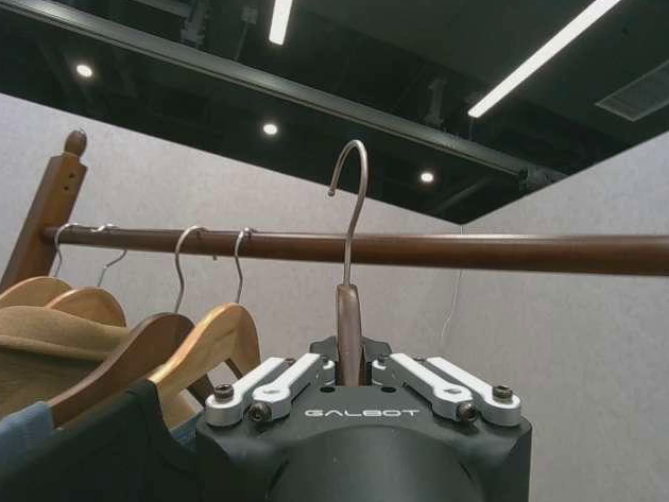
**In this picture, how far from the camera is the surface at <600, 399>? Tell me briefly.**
The surface at <600, 399> lies at roughly 1215 mm from the camera.

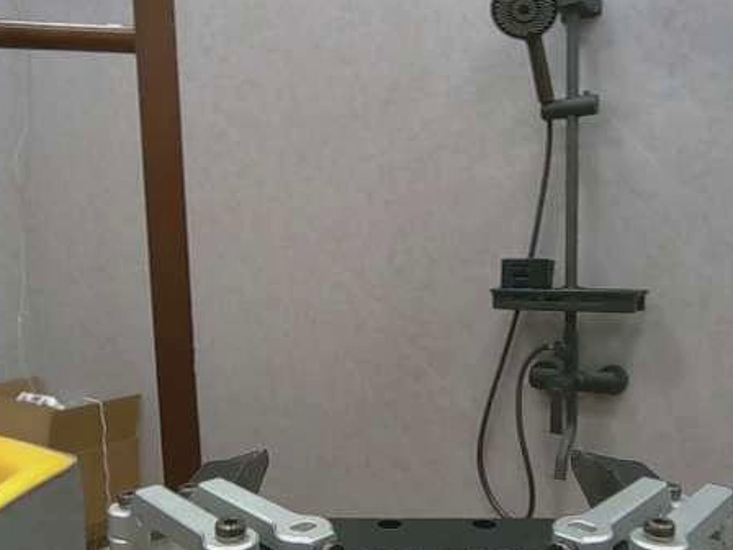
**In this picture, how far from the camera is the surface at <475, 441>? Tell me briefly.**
The surface at <475, 441> lies at roughly 1365 mm from the camera.

